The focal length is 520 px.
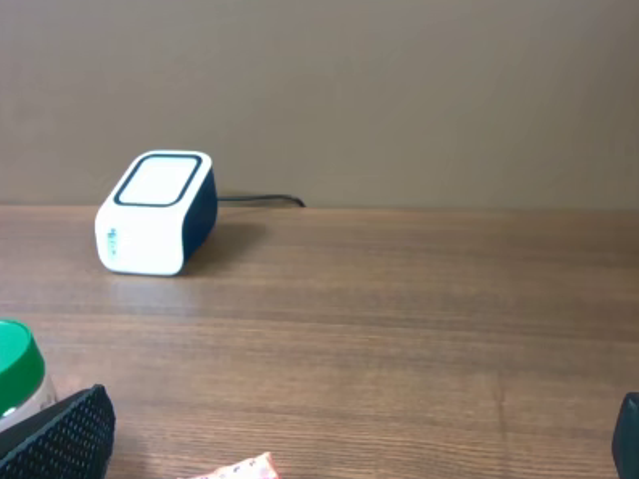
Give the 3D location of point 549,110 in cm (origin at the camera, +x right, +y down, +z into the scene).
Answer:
(24.9, -14.0, 54.1)

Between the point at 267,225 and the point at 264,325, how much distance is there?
7.47 inches

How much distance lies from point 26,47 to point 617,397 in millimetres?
676

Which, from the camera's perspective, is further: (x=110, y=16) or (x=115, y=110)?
(x=115, y=110)

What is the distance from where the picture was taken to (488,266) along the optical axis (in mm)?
493

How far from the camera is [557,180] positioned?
0.58m

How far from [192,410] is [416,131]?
14.78 inches

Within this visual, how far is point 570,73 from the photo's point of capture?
0.52 m

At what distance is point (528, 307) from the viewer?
16.96 inches

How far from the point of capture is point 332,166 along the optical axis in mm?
614

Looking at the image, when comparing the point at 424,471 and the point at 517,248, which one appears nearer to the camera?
the point at 424,471

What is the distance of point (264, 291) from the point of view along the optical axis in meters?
0.48

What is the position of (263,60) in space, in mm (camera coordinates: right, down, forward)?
(-60, -195, 568)

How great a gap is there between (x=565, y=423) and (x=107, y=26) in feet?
1.91

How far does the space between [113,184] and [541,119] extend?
51.8 centimetres

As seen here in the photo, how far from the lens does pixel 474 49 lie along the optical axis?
525 mm

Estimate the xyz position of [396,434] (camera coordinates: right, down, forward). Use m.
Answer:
(0.049, 0.122, 0.325)

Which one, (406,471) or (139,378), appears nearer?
(406,471)

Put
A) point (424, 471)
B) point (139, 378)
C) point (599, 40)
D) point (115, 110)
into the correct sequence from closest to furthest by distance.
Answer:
1. point (424, 471)
2. point (139, 378)
3. point (599, 40)
4. point (115, 110)

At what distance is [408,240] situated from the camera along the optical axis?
1.805 feet

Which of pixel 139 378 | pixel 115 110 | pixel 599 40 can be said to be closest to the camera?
pixel 139 378

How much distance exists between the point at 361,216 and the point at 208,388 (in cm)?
29.7

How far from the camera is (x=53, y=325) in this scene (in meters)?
0.46
